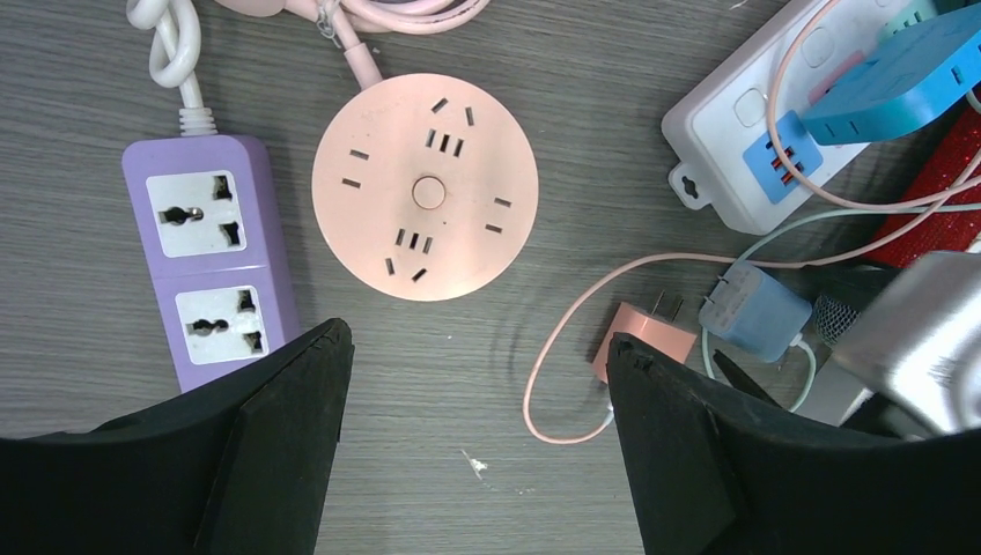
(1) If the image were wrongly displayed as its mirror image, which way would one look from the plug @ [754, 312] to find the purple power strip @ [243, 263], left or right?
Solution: right
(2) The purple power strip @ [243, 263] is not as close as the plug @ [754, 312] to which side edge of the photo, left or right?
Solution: right
